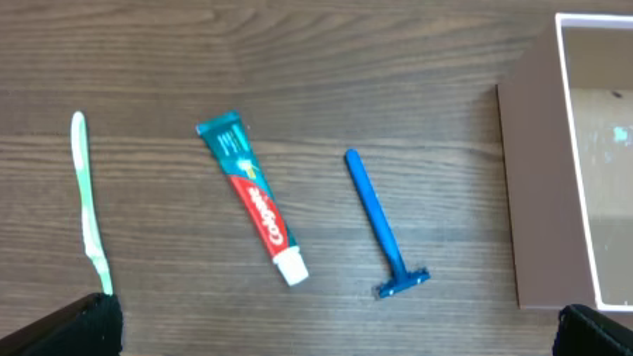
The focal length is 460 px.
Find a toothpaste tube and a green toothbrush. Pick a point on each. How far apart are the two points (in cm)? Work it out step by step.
Toothpaste tube: at (224, 134), depth ≈ 35.8 cm
Green toothbrush: at (79, 130), depth ≈ 35.8 cm
Offset in the image plane ≈ 11.5 cm
Depth offset = 35.8 - 35.8 = 0.0 cm
Straight-line distance = √(offset in the image plane² + depth offset²) = √(11.5² + 0.0²) = 11.5 cm
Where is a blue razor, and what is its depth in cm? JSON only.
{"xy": [405, 279], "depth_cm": 33.4}
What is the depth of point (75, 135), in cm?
35.6
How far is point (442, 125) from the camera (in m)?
0.380
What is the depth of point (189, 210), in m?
0.349
